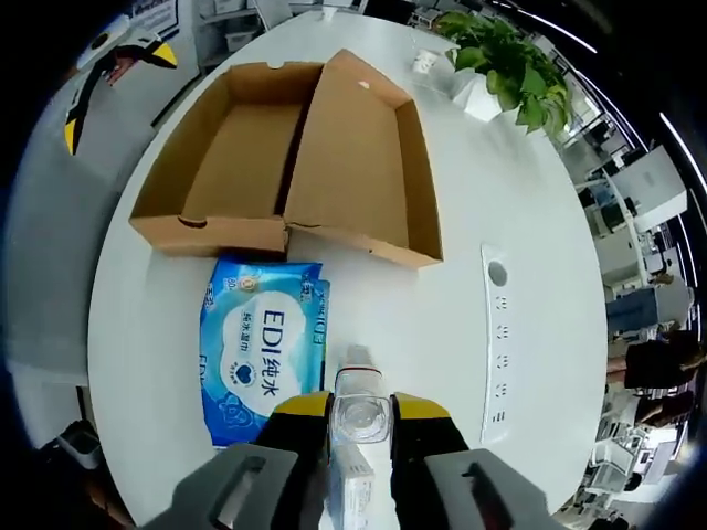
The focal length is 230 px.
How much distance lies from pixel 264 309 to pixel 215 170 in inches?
8.24

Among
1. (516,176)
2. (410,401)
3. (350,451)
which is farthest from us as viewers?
(516,176)

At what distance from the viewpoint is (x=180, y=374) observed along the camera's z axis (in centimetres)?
17.9

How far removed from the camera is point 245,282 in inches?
7.37

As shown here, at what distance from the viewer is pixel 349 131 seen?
225 mm

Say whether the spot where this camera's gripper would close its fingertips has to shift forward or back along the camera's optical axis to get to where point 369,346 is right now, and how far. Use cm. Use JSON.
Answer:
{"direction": "forward", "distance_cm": 11.1}

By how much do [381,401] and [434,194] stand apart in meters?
0.231

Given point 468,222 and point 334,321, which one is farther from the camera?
point 468,222

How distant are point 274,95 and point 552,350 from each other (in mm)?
656

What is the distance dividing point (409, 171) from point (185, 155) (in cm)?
29.1

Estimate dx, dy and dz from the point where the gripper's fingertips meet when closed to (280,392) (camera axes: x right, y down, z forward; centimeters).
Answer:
(-8.0, 3.6, 4.6)

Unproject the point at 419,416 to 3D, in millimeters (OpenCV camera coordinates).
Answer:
(23, 53, 80)

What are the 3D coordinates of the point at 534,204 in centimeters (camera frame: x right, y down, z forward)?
(38.2, -17.6, 39.1)

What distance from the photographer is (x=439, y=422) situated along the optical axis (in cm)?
7.4

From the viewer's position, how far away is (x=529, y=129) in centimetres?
30.7

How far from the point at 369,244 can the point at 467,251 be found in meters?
0.183

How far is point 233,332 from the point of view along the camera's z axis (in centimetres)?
17.6

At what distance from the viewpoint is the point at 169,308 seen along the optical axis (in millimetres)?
192

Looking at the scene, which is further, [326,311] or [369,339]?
[369,339]

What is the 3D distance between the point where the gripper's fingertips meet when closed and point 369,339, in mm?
112

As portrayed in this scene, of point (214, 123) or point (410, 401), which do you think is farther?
point (214, 123)

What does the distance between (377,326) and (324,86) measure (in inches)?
11.65

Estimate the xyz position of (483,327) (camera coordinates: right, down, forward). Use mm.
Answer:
(163, 58, 279)

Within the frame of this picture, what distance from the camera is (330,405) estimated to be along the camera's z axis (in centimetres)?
9.4

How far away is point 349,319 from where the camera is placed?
0.239 m

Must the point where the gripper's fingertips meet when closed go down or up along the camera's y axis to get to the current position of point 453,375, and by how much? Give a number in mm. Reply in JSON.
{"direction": "down", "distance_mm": 56}

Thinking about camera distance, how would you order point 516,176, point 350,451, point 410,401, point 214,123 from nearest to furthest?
1. point 410,401
2. point 350,451
3. point 214,123
4. point 516,176
